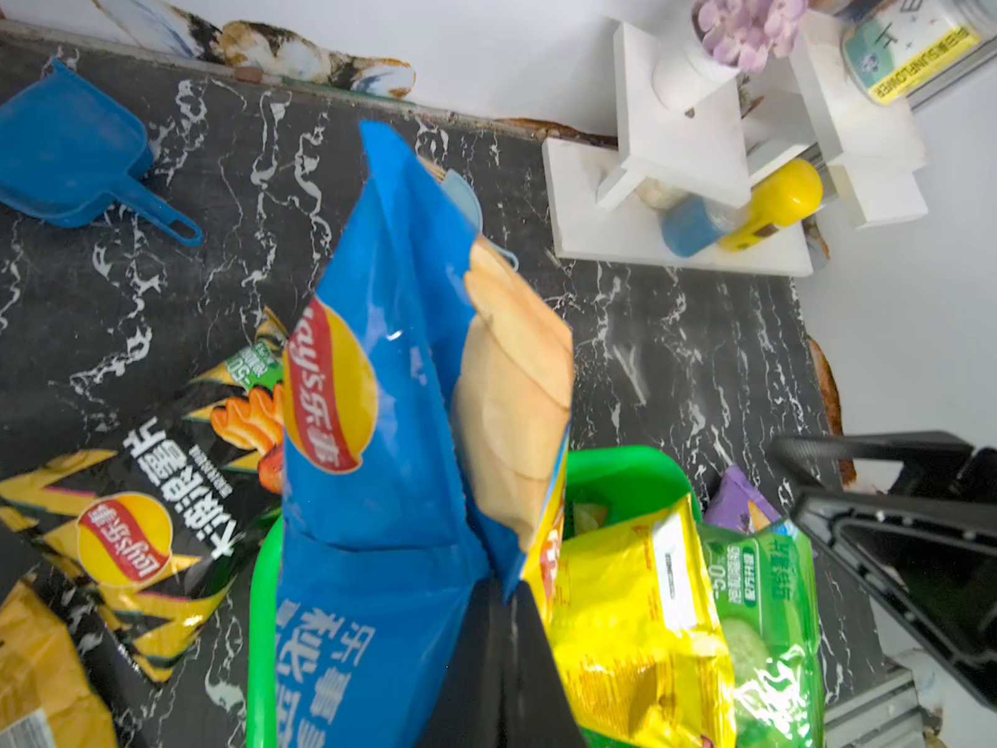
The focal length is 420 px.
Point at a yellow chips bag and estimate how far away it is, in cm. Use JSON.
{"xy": [640, 650], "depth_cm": 28.1}
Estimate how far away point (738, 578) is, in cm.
31.0
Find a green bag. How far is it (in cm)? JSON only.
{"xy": [761, 567], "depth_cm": 30.7}
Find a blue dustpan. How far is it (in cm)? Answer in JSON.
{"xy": [58, 154], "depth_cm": 34.9}
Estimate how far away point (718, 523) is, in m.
0.499
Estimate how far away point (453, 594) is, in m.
0.090
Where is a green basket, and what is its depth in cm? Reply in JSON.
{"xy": [624, 479], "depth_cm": 41.3}
